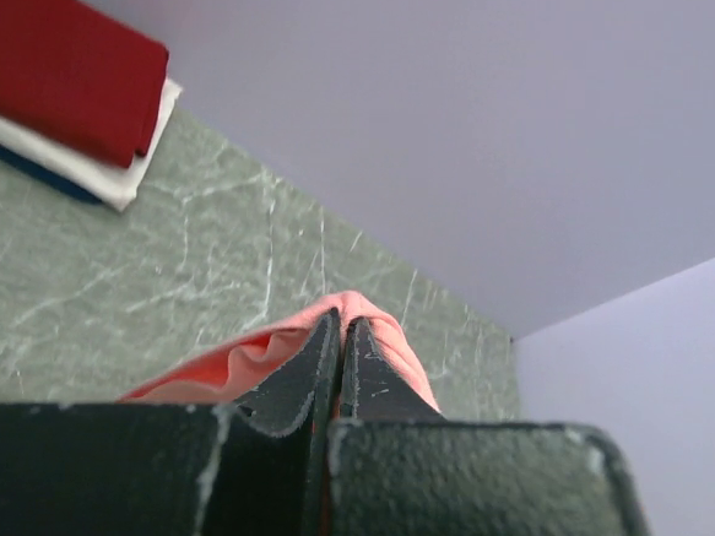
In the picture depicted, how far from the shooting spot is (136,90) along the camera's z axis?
1.833 ft

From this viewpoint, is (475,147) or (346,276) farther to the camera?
(346,276)

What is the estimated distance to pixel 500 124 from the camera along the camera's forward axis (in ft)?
2.288

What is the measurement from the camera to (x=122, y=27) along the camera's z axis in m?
0.593

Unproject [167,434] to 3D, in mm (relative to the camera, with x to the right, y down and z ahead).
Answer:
(-13, 11, 33)

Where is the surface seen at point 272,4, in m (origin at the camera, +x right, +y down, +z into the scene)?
(-0.104, -0.326, 0.591)

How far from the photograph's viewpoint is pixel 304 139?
741mm

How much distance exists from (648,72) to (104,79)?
67.5cm

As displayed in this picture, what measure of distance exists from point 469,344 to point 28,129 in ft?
2.609

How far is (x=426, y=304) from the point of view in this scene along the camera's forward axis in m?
0.926

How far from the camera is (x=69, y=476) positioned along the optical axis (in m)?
0.031

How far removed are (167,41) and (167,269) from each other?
1.018ft

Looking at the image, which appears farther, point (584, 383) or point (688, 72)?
point (584, 383)

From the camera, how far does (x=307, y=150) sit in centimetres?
75.7

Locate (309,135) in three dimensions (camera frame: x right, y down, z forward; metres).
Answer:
(-0.073, -0.202, 0.734)

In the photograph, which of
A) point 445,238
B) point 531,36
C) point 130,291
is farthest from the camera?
point 445,238

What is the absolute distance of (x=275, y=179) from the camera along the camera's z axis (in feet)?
2.562

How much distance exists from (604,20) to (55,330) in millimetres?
702

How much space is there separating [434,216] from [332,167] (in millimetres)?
202

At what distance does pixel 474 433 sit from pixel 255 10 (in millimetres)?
670

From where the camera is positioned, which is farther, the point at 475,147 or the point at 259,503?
the point at 475,147

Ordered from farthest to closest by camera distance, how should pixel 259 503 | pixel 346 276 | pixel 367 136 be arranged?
pixel 346 276
pixel 367 136
pixel 259 503

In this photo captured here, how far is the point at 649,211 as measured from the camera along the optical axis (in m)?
0.806
